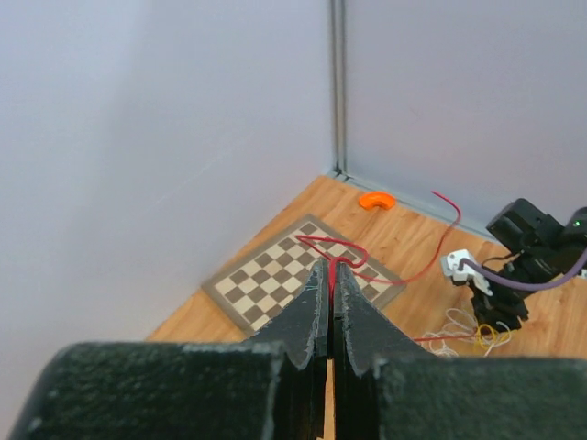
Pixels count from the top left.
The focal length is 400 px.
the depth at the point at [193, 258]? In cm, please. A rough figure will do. Roughly 78 centimeters.
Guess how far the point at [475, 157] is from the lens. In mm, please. Approximately 826 millimeters.
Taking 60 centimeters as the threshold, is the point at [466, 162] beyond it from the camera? Yep
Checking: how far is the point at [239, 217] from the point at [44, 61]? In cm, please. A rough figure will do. I'd say 44 centimeters.
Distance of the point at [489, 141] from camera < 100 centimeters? Yep
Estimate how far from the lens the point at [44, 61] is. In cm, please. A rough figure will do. Around 46 centimeters.
